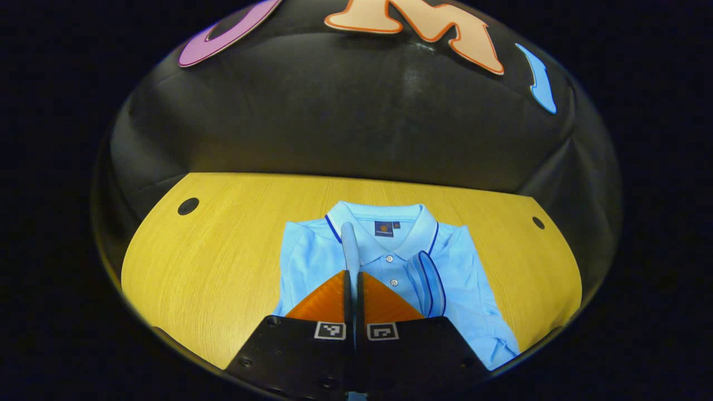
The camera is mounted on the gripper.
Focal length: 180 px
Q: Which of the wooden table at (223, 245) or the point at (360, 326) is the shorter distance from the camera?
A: Pretty sure it's the point at (360, 326).
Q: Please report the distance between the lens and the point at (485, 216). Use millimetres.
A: The point at (485, 216) sits about 279 millimetres away.
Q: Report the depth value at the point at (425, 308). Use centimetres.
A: It's about 13.8 centimetres away.
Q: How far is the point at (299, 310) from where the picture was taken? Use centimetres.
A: The camera is 8.2 centimetres from the point at (299, 310).
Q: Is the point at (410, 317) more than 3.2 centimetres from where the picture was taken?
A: Yep.
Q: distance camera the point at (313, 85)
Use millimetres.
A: It's roughly 201 millimetres from the lens.
